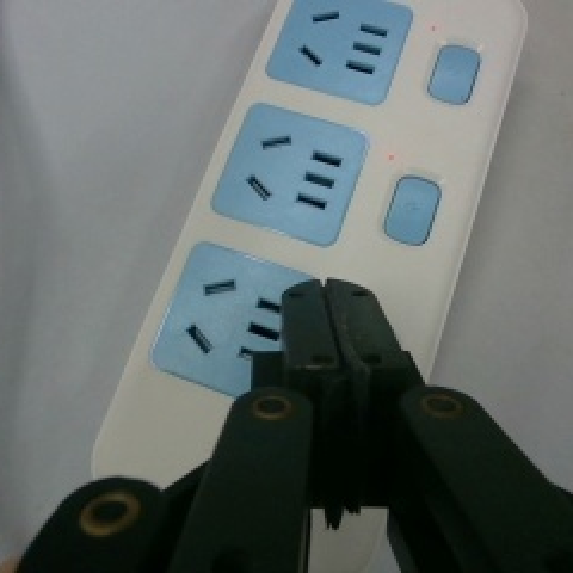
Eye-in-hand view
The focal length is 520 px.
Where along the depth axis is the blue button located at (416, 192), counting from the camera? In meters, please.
I'd say 0.138 m.
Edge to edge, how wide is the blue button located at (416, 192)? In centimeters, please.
It measures about 1.1 cm.
